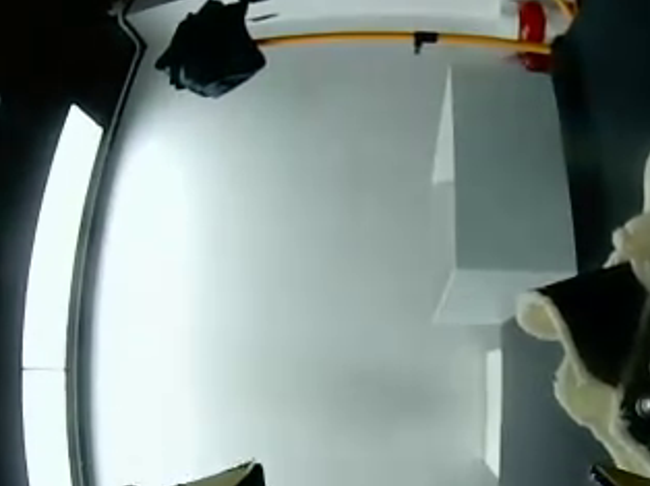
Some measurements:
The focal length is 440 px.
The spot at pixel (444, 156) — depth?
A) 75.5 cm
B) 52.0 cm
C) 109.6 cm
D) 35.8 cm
A
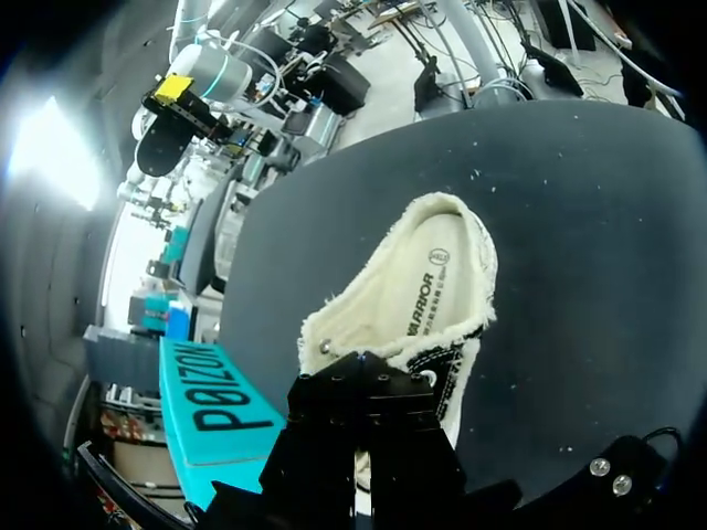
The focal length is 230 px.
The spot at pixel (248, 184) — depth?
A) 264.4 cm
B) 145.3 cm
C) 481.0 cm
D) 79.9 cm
A
